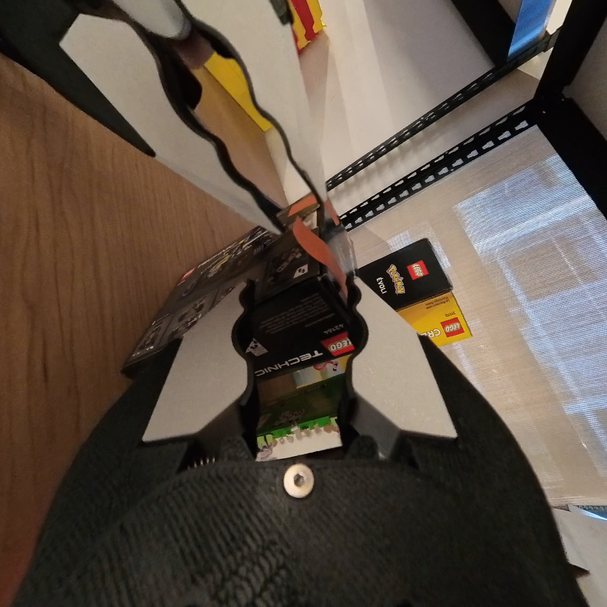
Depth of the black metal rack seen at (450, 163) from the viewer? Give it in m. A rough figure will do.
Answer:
0.57 m.
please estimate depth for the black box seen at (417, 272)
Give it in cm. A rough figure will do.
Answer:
33 cm.
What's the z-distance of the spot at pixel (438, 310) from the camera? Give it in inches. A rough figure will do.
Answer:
13 in.
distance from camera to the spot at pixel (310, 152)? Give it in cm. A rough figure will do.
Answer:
11 cm.
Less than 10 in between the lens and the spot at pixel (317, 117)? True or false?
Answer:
False.
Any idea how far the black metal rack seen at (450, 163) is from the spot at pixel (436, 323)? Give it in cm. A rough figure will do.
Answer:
44 cm.
